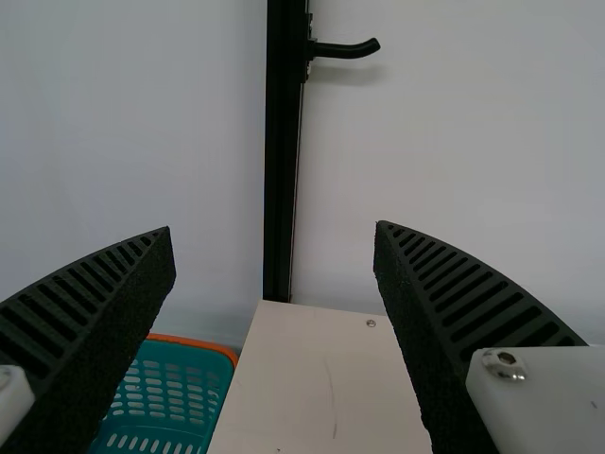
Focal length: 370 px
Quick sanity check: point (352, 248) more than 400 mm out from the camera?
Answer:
Yes.
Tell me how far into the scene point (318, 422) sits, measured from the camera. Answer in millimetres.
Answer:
406 mm.
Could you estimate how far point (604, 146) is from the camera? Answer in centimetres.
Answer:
45.9 cm.
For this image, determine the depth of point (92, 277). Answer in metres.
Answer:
0.094 m.
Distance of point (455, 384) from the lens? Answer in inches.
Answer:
2.8 in.
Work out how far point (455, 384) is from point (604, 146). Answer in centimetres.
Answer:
53.8 cm.
